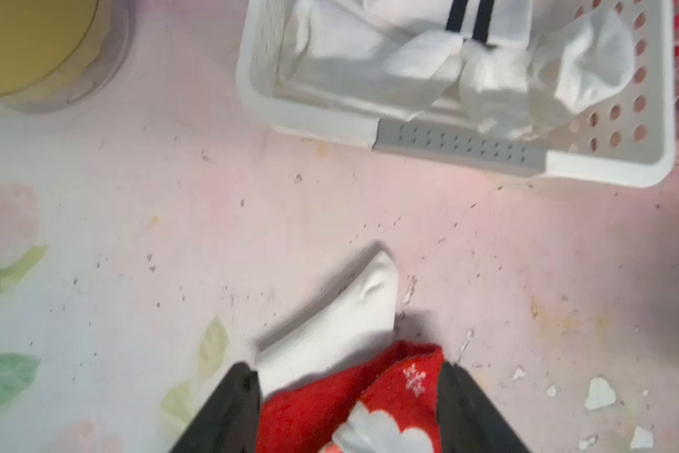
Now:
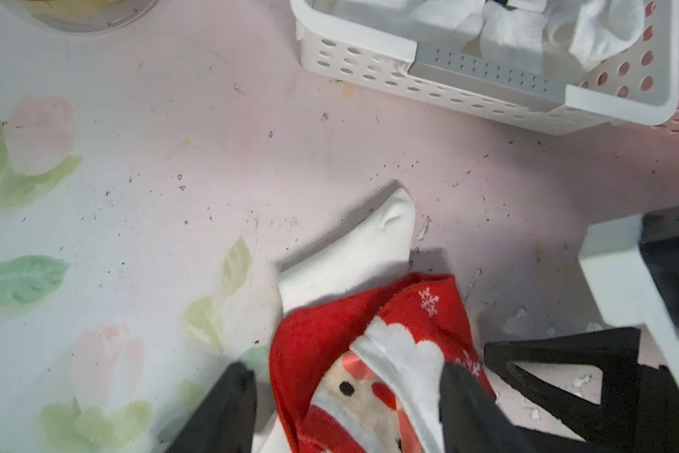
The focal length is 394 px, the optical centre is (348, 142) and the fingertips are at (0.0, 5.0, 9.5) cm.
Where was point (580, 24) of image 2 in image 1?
[565, 66]
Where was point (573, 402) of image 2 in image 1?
out of view
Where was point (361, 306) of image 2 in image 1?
[343, 387]
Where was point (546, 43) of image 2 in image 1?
[532, 81]
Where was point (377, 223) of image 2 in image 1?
[357, 293]
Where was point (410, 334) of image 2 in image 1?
[394, 421]
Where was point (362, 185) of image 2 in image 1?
[341, 249]
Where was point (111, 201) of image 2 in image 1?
[79, 289]
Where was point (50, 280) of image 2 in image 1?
[22, 378]
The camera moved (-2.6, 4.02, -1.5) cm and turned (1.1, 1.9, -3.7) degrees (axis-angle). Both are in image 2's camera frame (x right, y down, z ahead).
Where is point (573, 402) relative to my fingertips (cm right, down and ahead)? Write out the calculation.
Match in image 1: out of view, so can't triangulate
Depth by eye ~ 20.0 cm
Right of the camera ~ 11.5 cm
Down from the camera ~ 12.3 cm
Offset = (right, down, depth) - fingertips = (11.5, 12.3, 20.0) - (0.0, 5.0, 9.5) = (11.5, 7.3, 10.5) cm
Would the fingertips close on that exact spot? no
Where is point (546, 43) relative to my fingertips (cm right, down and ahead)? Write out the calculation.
Match in image 1: (532, 81)
Lens distortion: small
Corrected for the turn = (532, 81) rotated by (-1.1, -1.9, 3.7) degrees = (519, 101)
Disparity in y = 101 - 43 = 58 px
Pixels from centre = 101 - 142 = -41 px
Depth = (focal length * move down - pixels from centre * move ahead) / disparity = (394 * 4.02 - (-41) * (-1.5)) / 58 = (1583.88 - 61.5) / 58 = 1522.38 / 58 = 26.2 cm
Right of the camera ~ 13.2 cm
Down from the camera ~ -6.2 cm
Offset = (right, down, depth) - fingertips = (13.2, -6.2, 26.2) - (0.0, 5.0, 9.5) = (13.2, -11.2, 16.7) cm
Would the fingertips close on that exact spot? no
